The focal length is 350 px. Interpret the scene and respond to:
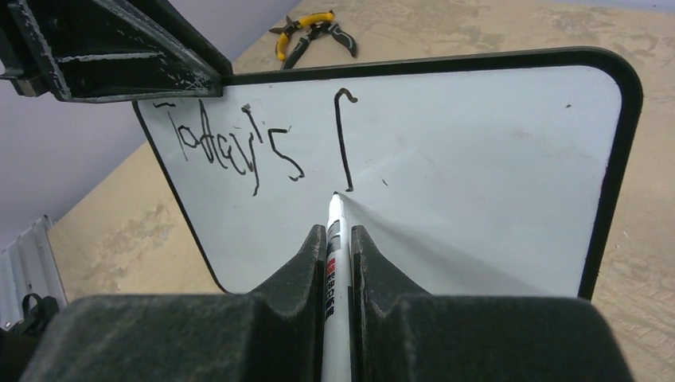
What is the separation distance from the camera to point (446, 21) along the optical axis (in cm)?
49.5

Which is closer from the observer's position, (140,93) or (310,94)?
(310,94)

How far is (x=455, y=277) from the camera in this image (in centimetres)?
19.5

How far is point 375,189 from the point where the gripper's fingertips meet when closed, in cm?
5.4

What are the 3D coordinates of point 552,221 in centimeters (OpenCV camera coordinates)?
(9.3, 1.2, 15.3)

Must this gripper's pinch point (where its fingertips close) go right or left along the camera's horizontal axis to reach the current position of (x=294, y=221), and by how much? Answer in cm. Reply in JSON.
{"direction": "left", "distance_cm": 3.2}

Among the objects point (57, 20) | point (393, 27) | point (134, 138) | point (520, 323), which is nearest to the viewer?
point (520, 323)

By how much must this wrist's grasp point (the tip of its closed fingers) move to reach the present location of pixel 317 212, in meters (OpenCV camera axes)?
(-0.015, -0.015, 0.073)

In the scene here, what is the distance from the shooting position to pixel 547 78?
126 mm

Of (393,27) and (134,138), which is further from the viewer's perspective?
(134,138)

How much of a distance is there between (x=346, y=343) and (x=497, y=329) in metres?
0.06

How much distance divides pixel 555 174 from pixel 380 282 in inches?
3.76

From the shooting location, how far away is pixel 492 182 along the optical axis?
156 millimetres

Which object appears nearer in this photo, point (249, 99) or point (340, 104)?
point (340, 104)

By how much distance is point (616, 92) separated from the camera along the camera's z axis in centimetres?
11.9

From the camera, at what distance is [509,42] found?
42.7cm

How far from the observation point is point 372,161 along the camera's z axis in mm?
181

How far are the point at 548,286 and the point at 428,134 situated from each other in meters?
0.10

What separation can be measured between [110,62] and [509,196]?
0.22 meters

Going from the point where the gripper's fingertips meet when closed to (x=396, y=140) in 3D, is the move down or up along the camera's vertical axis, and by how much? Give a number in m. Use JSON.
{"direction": "up", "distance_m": 0.053}

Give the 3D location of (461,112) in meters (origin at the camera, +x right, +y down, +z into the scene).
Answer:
(0.050, -0.035, 0.147)

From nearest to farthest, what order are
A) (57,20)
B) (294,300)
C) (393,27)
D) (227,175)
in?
(294,300) → (57,20) → (227,175) → (393,27)

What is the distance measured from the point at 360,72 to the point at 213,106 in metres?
0.11

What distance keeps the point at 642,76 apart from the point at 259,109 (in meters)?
0.38

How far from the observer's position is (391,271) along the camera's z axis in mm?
106

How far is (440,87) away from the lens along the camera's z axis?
0.14m

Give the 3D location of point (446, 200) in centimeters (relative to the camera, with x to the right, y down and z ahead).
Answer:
(5.1, 0.2, 17.2)
